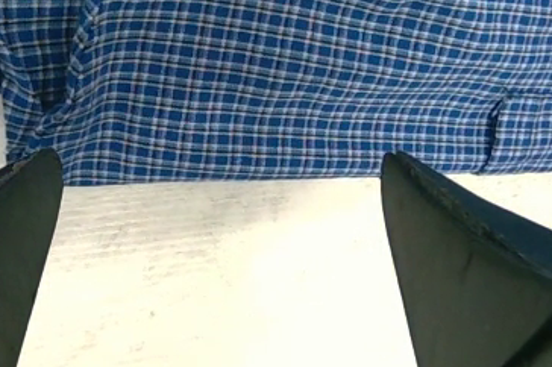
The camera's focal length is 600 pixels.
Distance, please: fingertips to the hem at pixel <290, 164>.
Around 6.9 cm, I'd say.
